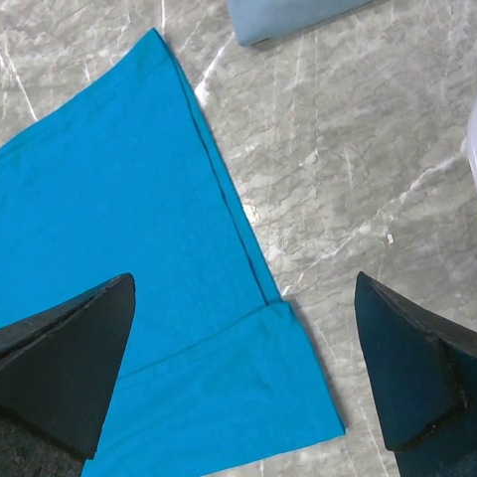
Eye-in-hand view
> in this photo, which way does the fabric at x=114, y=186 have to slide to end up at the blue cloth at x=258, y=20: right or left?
right
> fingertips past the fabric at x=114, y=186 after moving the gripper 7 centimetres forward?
No
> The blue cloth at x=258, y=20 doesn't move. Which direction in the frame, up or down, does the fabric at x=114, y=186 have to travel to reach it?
up
